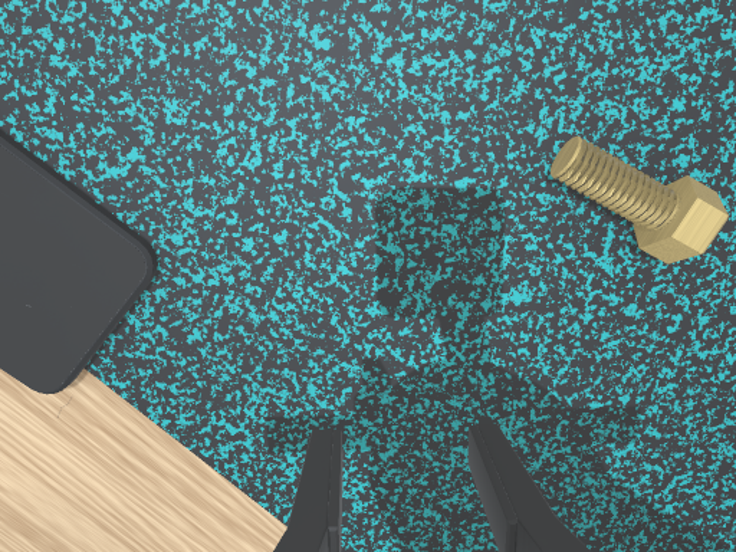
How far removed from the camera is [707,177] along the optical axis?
0.191 m

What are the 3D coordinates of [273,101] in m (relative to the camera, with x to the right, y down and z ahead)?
(-0.033, -0.061, 0.183)

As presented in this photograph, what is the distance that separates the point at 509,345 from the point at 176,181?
141mm

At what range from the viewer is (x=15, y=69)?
17.9cm

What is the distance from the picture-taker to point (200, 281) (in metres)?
0.198

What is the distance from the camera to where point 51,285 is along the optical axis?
190 mm

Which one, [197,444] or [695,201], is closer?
[695,201]

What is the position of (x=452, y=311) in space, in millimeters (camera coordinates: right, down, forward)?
(33, 14, 203)

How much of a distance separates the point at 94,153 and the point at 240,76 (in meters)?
0.060

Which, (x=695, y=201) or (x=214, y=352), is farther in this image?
(x=214, y=352)

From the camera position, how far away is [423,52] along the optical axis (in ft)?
0.588

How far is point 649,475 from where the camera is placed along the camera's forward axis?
222 millimetres

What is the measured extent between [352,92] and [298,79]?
0.064ft

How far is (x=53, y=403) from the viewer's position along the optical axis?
0.700 feet

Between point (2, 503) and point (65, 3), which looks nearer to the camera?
point (65, 3)

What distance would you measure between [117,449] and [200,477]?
0.037 metres

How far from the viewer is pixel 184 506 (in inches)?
8.92

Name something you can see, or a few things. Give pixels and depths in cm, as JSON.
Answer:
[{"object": "bolt", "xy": [644, 201], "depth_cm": 17.3}]
